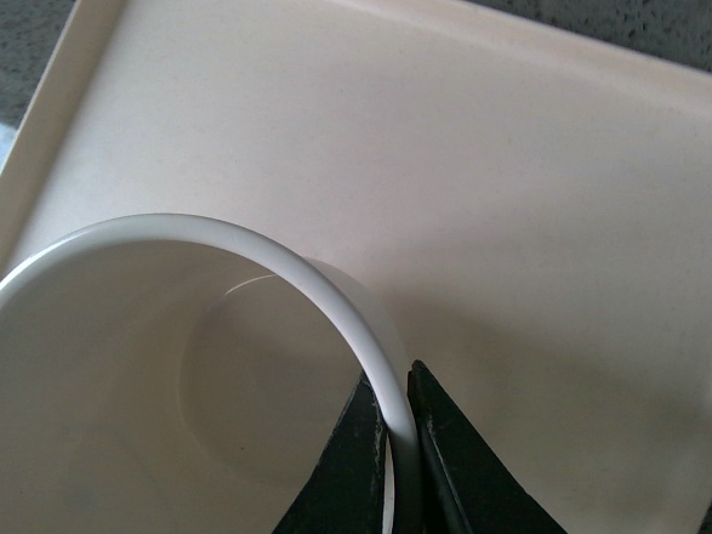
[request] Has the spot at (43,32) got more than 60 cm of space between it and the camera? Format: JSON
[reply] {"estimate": false}
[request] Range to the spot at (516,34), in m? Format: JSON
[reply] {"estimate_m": 0.182}
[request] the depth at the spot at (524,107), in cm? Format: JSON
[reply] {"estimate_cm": 18.4}
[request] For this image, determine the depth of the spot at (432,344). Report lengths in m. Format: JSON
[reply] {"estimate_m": 0.179}
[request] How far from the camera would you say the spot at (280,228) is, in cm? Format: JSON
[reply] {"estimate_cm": 19.6}
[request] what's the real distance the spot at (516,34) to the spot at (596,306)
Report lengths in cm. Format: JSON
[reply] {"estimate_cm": 10.6}
